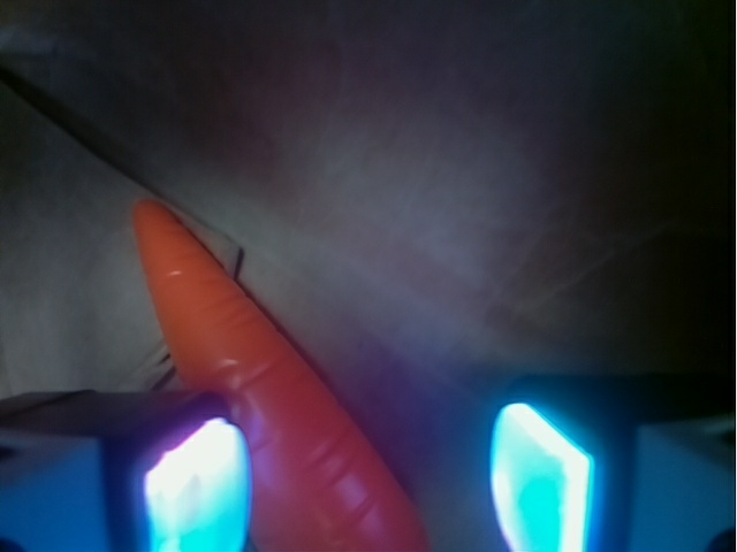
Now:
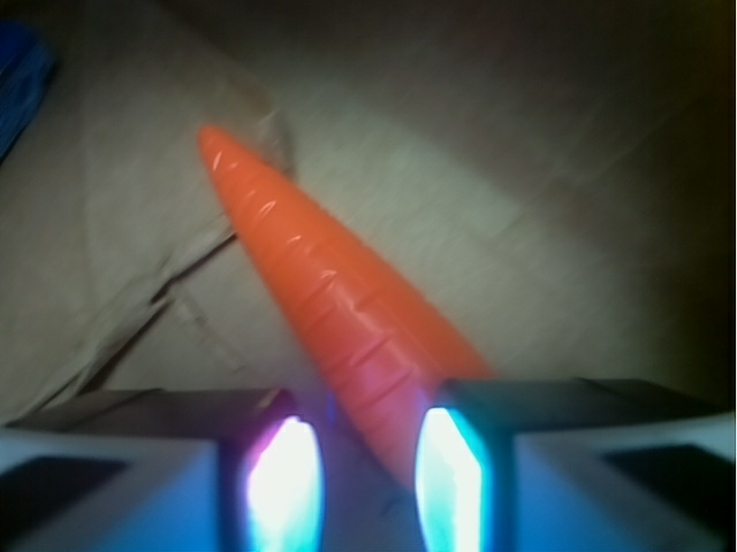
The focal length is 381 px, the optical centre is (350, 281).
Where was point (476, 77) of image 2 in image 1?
[405, 190]
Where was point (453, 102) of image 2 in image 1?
[381, 222]
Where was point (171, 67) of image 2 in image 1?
[73, 193]
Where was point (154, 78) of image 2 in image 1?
[57, 207]
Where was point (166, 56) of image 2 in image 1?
[67, 181]
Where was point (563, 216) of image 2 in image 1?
[506, 339]
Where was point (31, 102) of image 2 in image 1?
out of view
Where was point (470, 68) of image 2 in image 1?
[398, 180]
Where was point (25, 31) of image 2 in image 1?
out of view
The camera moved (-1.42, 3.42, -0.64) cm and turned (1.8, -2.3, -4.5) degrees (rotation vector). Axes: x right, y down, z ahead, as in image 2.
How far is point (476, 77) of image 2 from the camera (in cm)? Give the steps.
Match in image 1: (405, 190)
Lens distortion: small
Without the rotation = (405, 190) rotated by (-1.8, 2.3, 4.5) degrees = (427, 207)
Parallax in y = 207 - 77 = 130 px
Pixels from centre = 207 - 281 = -74 px
Depth = (focal length * move down - pixels from centre * move ahead) / parallax = (381 * 3.42 - (-74) * (-0.64)) / 130 = (1303.02 - 47.36) / 130 = 1255.66 / 130 = 9.7 cm
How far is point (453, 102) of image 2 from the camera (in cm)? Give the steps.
Match in image 1: (381, 222)
Lens distortion: small
Without the rotation = (381, 222) rotated by (-1.8, 2.3, 4.5) degrees = (400, 237)
Parallax in y = 237 - 102 = 135 px
Pixels from centre = 237 - 281 = -44 px
Depth = (focal length * move down - pixels from centre * move ahead) / parallax = (381 * 3.42 - (-44) * (-0.64)) / 135 = (1303.02 - 28.16) / 135 = 1274.86 / 135 = 9.4 cm
